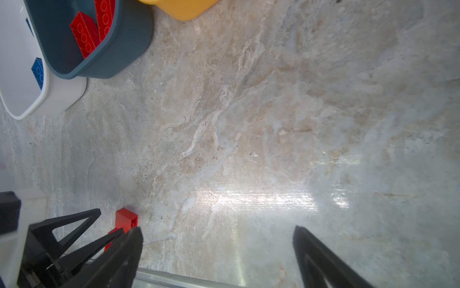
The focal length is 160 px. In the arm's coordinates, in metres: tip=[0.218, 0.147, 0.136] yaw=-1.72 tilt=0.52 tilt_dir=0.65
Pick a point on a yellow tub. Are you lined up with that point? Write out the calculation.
Yellow tub: pixel (182, 10)
Spot straight below the gripper: (253, 174)
Error right in the image ≈ -0.077 m
Error up in the image ≈ 0.181 m
Image right, in the arm's axes = (cos(yaw), sin(yaw)) = (cos(-1.72), sin(-1.72)) = (-0.149, -0.989)
Image up, in the arm's axes = (-sin(yaw), cos(yaw)) = (0.989, -0.149)
Move = error right · image right + error up · image up = -0.077 · (-0.149, -0.989) + 0.181 · (0.989, -0.149) = (0.190, 0.049) m
New position = tip + move = (0.218, 0.147) + (0.190, 0.049) = (0.408, 0.196) m
Distance to move = √(0.190² + 0.049²) = 0.196 m
Lined up (within 0.02 m)? 0.196 ≥ 0.02, so no
